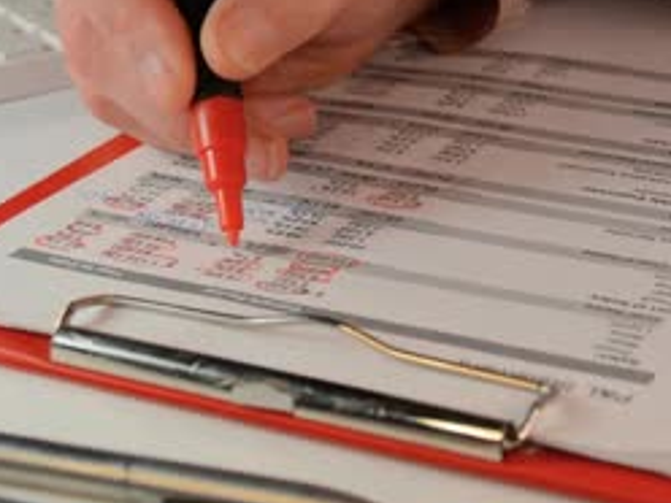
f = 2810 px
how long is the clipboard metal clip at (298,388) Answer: 0.109 m
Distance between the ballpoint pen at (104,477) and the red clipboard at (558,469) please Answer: 0.098 m
